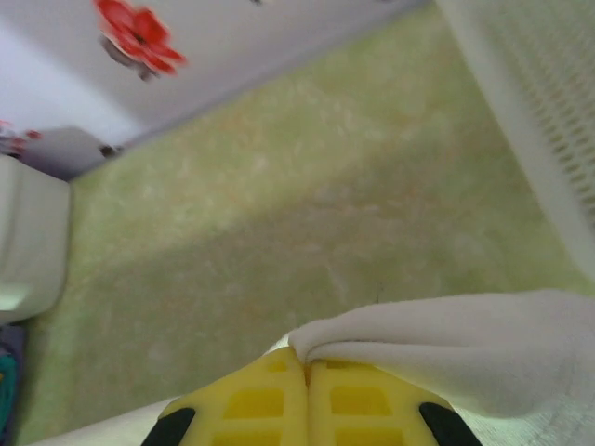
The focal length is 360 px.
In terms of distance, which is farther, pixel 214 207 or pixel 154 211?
pixel 154 211

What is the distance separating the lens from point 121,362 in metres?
0.425

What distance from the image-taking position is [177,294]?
0.421 metres

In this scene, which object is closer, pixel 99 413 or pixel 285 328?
pixel 285 328

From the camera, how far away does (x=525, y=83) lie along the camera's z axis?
0.318 m

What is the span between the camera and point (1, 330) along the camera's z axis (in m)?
0.503

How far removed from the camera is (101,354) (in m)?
0.442

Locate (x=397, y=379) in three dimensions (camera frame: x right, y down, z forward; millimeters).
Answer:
(19, 31, 72)

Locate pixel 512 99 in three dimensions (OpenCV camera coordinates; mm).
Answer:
(190, -111, 321)

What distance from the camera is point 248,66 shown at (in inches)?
19.05

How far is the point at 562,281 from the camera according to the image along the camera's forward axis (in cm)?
26.4

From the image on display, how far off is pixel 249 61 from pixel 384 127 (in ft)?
0.718

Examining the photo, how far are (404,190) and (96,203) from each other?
1.511ft

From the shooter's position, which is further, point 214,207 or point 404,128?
point 214,207

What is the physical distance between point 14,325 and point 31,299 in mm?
75

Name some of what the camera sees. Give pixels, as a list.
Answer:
- white mesh basket (539, 121)

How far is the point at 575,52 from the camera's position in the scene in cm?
30.6

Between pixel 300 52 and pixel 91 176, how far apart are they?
38.5 centimetres
